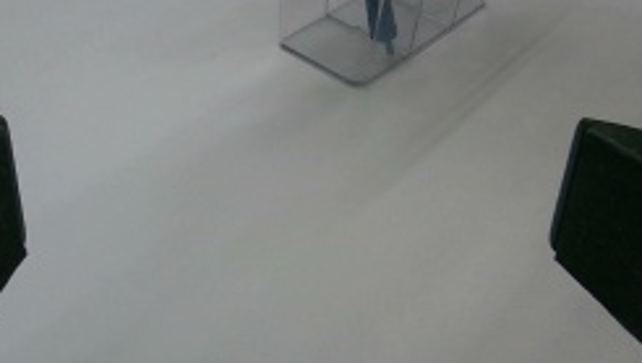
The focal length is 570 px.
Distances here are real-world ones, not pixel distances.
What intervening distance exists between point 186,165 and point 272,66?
0.084 metres

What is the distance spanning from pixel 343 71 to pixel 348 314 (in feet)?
0.443

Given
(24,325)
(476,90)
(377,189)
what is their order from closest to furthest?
(24,325) < (377,189) < (476,90)

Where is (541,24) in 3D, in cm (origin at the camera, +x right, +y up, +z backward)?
(12.5, 9.0, -34.1)

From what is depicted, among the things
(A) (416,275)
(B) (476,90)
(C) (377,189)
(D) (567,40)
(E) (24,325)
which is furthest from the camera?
(D) (567,40)

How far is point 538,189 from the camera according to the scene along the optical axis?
0.248 m

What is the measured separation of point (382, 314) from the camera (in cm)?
20.0

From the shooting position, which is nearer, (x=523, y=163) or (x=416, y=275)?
(x=416, y=275)

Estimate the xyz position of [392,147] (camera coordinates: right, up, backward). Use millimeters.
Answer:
(31, 15, -259)

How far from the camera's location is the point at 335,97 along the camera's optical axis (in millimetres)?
281

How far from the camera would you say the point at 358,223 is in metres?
0.226

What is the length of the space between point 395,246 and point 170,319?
0.087 m

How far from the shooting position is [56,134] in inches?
9.76

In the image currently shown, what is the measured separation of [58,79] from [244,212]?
5.24 inches

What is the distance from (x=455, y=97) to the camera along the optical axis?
0.287 metres

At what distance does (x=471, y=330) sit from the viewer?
19.8 centimetres

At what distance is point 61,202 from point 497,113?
0.202m

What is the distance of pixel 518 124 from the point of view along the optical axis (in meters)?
0.277

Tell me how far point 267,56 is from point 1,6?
0.173 metres

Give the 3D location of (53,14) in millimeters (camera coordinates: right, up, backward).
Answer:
(-161, 101, -319)

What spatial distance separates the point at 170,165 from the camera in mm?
240

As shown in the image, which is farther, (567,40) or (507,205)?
(567,40)
